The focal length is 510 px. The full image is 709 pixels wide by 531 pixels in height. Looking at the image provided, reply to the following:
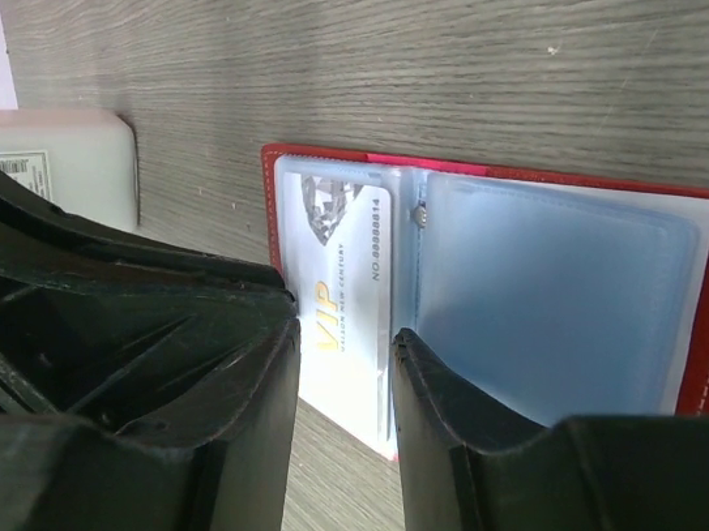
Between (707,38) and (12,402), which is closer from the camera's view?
(707,38)

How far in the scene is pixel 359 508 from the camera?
8.08 inches

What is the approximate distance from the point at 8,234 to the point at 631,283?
15.2cm

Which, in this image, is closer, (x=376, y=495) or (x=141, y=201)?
(x=376, y=495)

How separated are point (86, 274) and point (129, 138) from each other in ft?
0.633

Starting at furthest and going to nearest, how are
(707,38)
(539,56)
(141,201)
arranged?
(141,201)
(539,56)
(707,38)

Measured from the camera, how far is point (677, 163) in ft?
0.318

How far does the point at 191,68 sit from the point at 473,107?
163 millimetres

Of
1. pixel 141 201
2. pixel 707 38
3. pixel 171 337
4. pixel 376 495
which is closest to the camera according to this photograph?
pixel 707 38

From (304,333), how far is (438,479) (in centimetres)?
12.4

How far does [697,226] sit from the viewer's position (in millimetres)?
92

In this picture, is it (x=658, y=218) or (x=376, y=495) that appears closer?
(x=658, y=218)

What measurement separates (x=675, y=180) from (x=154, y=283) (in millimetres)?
138

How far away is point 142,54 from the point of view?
0.281m

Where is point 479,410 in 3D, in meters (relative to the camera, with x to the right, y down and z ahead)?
(0.021, 0.024, 0.084)

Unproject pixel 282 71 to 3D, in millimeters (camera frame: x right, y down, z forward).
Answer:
(-26, -71, 186)

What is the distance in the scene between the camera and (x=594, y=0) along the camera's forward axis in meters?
0.103

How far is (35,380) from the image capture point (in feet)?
0.471

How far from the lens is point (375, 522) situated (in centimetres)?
19.9

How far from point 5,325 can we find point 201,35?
0.490 ft

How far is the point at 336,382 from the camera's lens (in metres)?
0.179

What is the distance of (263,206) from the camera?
215mm

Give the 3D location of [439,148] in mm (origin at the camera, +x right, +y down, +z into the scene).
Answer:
(23, -32, 140)
